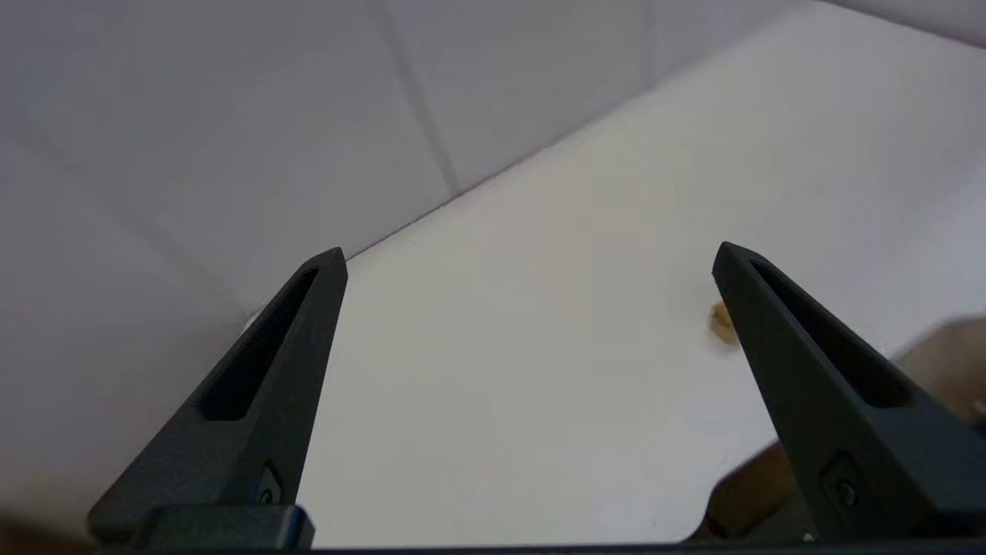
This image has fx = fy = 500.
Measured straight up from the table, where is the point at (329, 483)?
approx. 0 millimeters
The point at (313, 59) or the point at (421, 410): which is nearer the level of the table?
the point at (421, 410)
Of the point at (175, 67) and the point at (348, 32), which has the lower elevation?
the point at (348, 32)
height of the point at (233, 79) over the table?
approx. 323 millimeters
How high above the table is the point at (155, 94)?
approx. 344 millimeters
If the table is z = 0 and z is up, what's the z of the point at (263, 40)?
approx. 343 millimeters
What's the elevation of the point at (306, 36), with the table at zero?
approx. 327 millimeters
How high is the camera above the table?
approx. 563 millimeters
